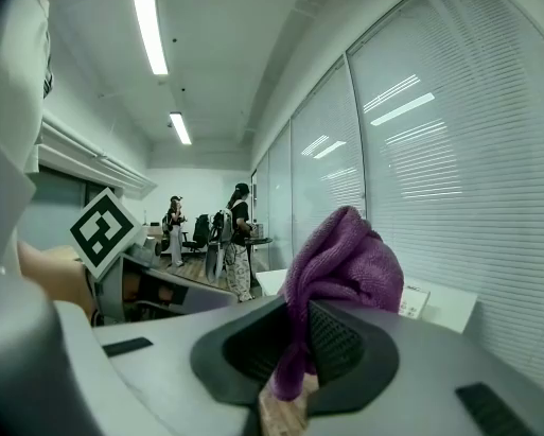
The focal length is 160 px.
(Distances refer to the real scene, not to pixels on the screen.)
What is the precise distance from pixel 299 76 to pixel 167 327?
244.5 cm

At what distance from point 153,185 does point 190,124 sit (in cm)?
188.4

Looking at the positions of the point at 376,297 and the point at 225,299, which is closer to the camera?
the point at 376,297

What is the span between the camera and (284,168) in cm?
215.5

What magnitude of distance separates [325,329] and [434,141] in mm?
859

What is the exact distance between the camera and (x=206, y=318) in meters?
0.069

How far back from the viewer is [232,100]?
9.480 feet

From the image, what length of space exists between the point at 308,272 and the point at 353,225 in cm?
4.4

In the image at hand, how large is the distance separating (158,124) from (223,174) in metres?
2.156

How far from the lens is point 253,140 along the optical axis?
167.09 inches

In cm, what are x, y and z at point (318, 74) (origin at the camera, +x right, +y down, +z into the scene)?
(42.1, -144.5, 122.0)

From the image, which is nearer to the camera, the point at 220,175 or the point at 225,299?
the point at 225,299

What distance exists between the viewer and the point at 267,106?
9.712 feet

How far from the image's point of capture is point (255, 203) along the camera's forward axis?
4118mm

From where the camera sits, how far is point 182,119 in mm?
2561

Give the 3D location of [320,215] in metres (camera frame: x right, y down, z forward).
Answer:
(0.424, -0.017, 1.346)

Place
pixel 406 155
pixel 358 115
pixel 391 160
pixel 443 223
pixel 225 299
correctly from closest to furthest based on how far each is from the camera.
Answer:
pixel 225 299, pixel 443 223, pixel 406 155, pixel 391 160, pixel 358 115

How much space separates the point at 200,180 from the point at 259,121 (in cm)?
227.3

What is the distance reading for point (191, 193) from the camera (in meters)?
4.314

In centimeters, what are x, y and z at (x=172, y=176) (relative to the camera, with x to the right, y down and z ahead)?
(-284.1, -113.4, 416.7)

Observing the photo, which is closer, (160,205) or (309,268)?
(309,268)

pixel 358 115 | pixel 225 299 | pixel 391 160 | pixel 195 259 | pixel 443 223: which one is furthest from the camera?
pixel 195 259

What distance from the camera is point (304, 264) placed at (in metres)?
0.100
